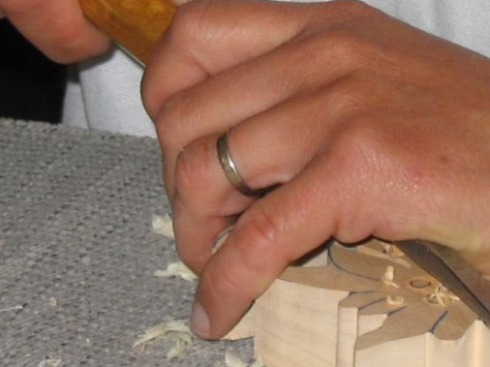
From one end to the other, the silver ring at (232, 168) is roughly 2.1 cm.
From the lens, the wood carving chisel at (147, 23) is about 65.6 cm away.
